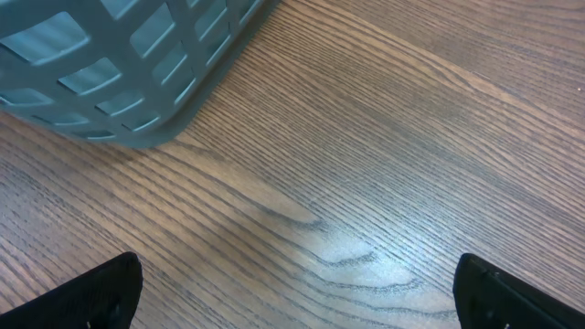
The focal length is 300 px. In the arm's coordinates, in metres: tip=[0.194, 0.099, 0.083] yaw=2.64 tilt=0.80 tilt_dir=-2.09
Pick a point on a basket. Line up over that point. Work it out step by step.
Basket: pixel (116, 45)
Going straight down, the gripper lands at: (289, 270)
Offset right in the picture: about -0.065 m
Offset up in the picture: about 0.076 m
Picture right, in the arm's axes = (cos(yaw), sin(yaw)) = (cos(2.64), sin(2.64)) = (-0.877, 0.481)
Picture up, in the arm's axes = (-sin(yaw), cos(yaw)) = (-0.481, -0.877)
Move = offset right * picture right + offset up * picture up = -0.065 * (-0.877, 0.481) + 0.076 * (-0.481, -0.877) = (0.020, -0.098) m
Goal = tip + move = (0.194, 0.099) + (0.020, -0.098) = (0.214, 0.001) m
Distance to move = sqrt(0.020^2 + (-0.098)^2) = 0.100 m
Lined up before the move (within 0.02 m)? 0.100 >= 0.02, so no
